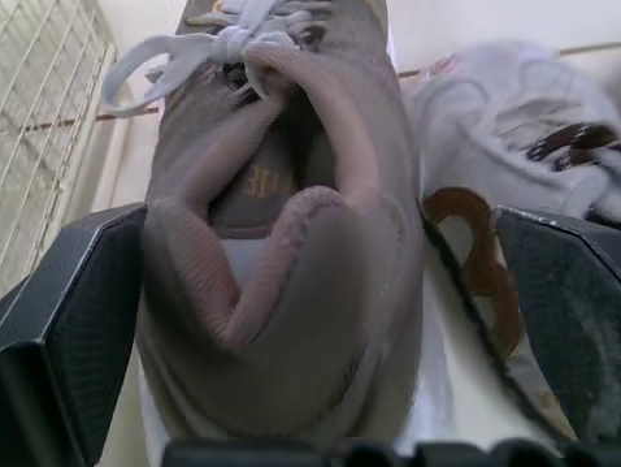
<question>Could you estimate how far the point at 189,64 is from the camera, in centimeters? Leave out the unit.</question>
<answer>13.5</answer>
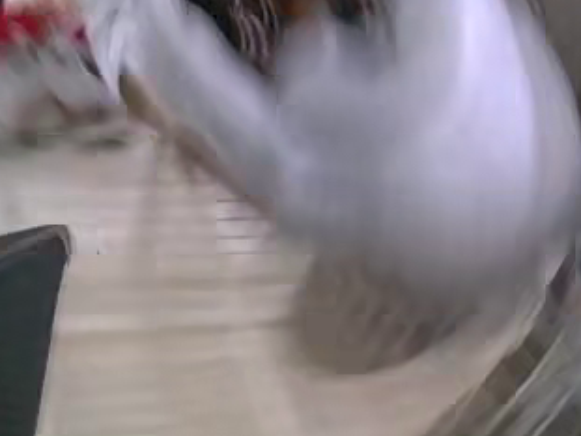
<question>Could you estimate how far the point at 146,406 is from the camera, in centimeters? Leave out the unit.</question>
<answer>34.2</answer>
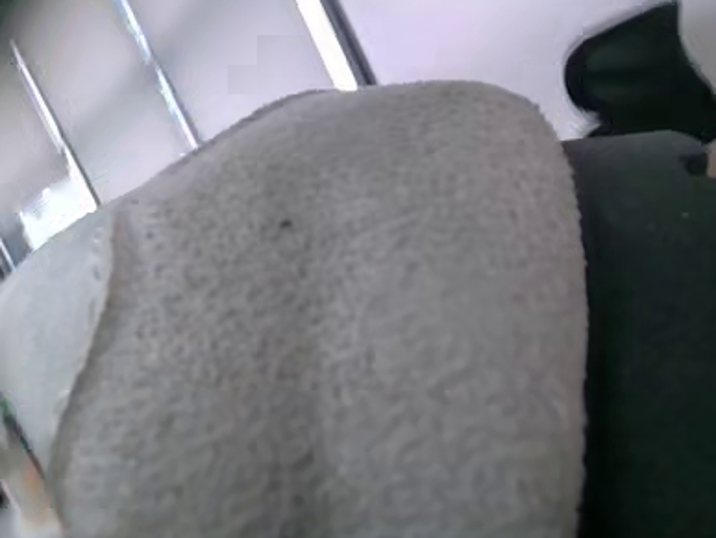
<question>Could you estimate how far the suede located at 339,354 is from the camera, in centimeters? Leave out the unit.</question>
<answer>7.8</answer>
